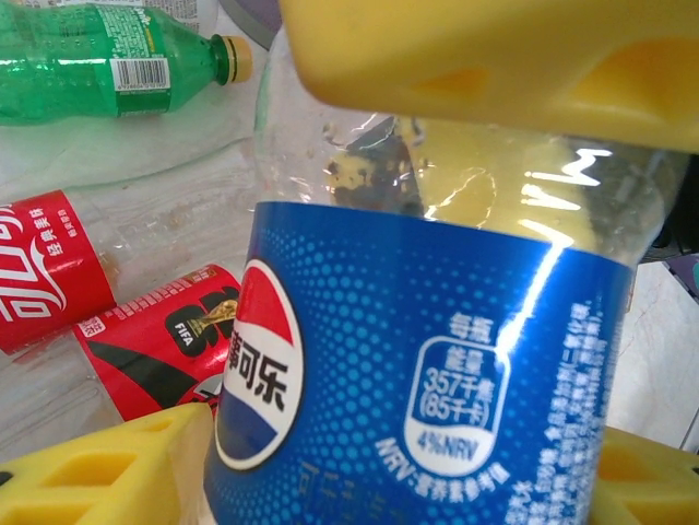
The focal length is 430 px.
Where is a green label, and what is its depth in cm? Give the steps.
Position in the image: (139, 65)
Edge pixels: (111, 63), (164, 51)
Apparent size = √((164 - 111)² + (63 - 51)²) = 54 px
True size ≈ 3.0 cm
Distance from the camera = focal length · true size / apparent size = 430 · 3.0 / 54 = 23.9 cm
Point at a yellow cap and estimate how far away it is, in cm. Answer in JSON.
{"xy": [238, 49], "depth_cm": 28.9}
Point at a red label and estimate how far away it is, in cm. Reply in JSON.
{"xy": [55, 284], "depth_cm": 17.4}
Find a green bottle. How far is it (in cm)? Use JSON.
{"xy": [91, 60], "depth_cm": 23.0}
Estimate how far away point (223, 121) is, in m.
0.31
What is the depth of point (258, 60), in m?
0.35
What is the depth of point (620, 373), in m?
0.34
